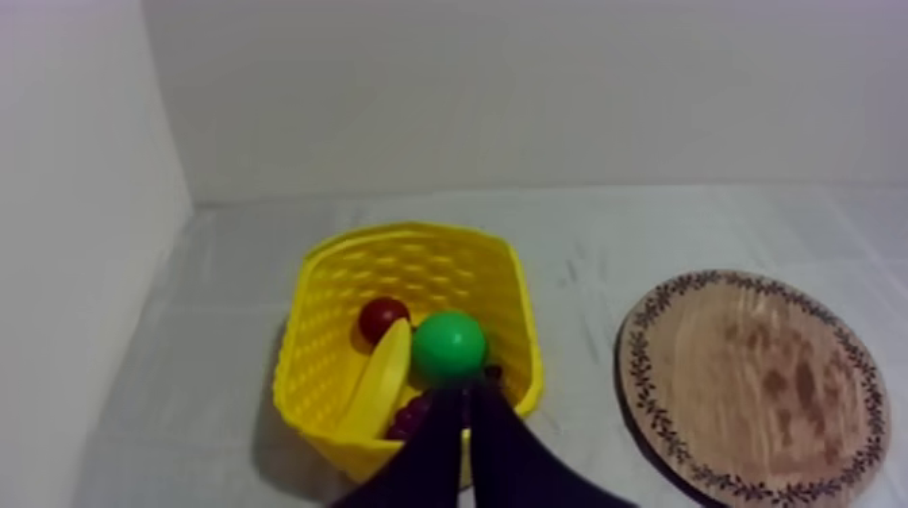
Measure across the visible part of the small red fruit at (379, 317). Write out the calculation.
Real span: about 4.8 cm
Edges: (359, 332), (401, 302)
Span in the image = sqrt((401 - 359)^2 + (332 - 302)^2) = 52 px
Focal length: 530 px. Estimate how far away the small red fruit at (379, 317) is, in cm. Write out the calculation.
Depth = focal length * real span / span in the image = 530 * 4.8 / 52 = 48.9 cm
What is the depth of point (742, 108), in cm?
66.7
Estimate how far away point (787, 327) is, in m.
0.51
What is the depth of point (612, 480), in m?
0.39
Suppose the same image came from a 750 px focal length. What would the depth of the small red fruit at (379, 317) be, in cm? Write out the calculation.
Depth = focal length * real span / span in the image = 750 * 4.8 / 52 = 69.2 cm
